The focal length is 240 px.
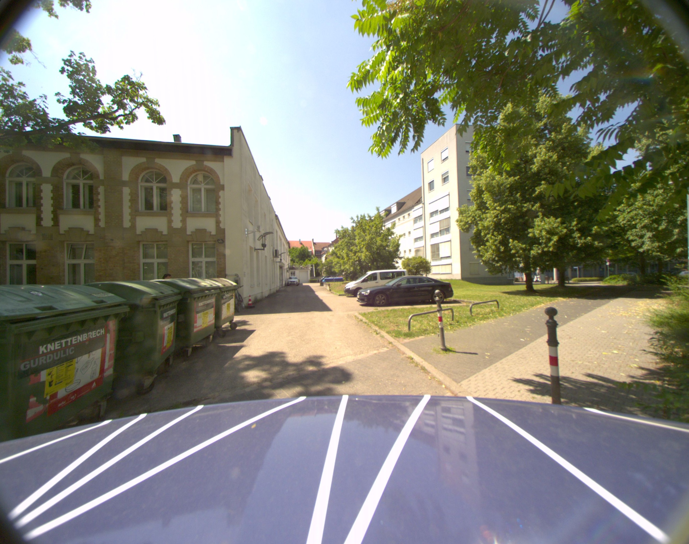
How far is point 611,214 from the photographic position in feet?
7.16

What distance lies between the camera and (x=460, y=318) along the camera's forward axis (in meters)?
7.76

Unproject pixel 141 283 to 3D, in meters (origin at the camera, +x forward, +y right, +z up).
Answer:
(11.32, -9.54, -0.40)

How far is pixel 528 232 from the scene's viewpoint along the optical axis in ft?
44.4

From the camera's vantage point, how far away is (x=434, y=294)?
437 inches

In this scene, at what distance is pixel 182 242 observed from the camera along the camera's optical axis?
11339 millimetres

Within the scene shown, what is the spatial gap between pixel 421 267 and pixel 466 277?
5.57 meters

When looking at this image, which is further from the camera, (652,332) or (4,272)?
(4,272)

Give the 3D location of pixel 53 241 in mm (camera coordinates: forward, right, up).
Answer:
(10479, -12652, 1420)

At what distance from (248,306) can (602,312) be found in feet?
45.7

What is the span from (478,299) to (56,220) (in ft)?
66.5

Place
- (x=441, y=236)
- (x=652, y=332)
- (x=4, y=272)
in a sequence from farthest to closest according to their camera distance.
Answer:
1. (x=441, y=236)
2. (x=4, y=272)
3. (x=652, y=332)

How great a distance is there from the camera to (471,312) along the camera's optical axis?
8.73 m

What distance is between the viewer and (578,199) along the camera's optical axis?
2241 millimetres

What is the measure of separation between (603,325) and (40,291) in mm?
20406

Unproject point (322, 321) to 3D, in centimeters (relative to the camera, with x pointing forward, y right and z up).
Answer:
(849, -82, -162)

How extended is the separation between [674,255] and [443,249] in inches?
906

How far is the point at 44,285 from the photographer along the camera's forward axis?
34.1 feet

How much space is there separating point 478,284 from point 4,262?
1352 inches

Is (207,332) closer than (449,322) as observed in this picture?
Yes

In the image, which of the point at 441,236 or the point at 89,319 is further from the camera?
the point at 441,236

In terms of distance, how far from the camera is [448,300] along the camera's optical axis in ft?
36.7

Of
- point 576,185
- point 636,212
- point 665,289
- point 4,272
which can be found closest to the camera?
point 636,212
